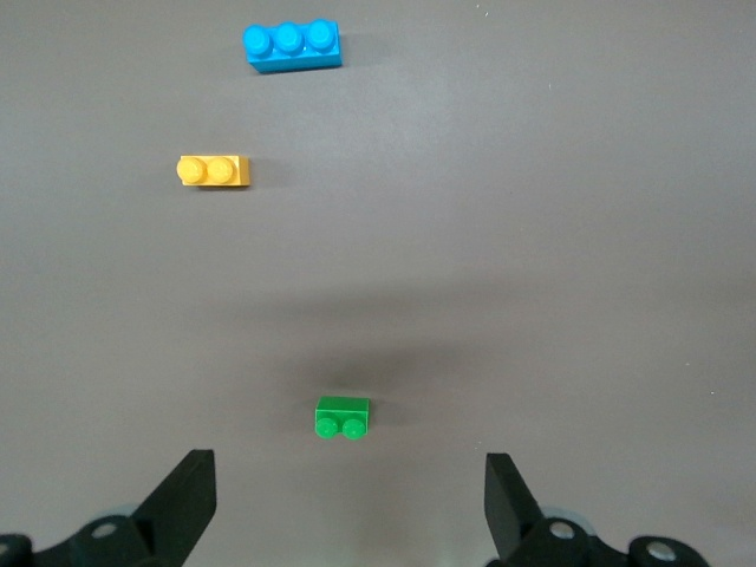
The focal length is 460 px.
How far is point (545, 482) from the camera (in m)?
0.603
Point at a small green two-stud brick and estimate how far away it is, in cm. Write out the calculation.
Pixel: (345, 416)
Edges: (315, 416), (367, 419)
Size in the image = sqrt((367 - 315)^2 + (419 - 416)^2) = 52 px
Physical size ≈ 6.1 cm
Distance from the camera = focal length * physical size / size in the image = 460 * 6.1 / 52 = 54.0 cm
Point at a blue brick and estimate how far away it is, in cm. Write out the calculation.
Pixel: (289, 46)
Edges: (245, 50), (340, 41)
Size in the image = sqrt((340 - 245)^2 + (50 - 41)^2) = 95 px
Physical size ≈ 9.3 cm
Distance from the camera = focal length * physical size / size in the image = 460 * 9.3 / 95 = 45.0 cm
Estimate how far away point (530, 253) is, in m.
0.538
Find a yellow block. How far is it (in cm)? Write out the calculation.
Pixel: (197, 170)
Edges: (177, 171), (248, 171)
Size in the image = 248 - 177 = 71 px
Physical size ≈ 7.2 cm
Distance from the camera = focal length * physical size / size in the image = 460 * 7.2 / 71 = 46.6 cm
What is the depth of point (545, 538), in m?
0.103
